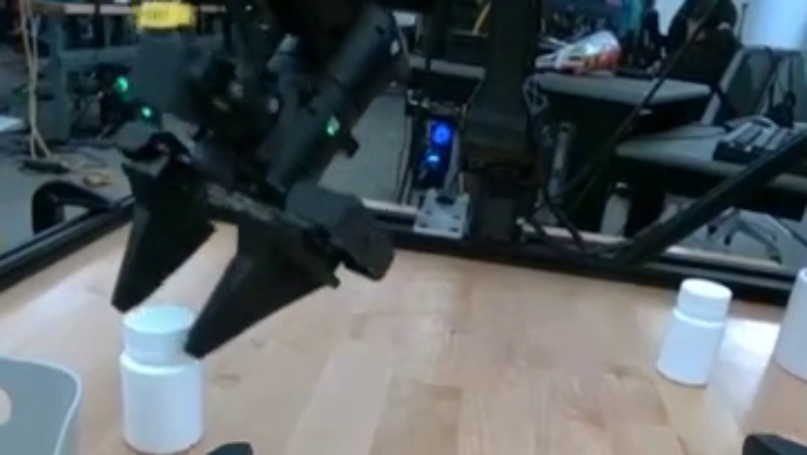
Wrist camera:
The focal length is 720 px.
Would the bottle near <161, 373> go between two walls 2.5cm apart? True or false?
false
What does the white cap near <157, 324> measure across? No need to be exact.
Close to 3cm.
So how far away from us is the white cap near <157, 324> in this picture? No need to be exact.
Roughly 36cm.
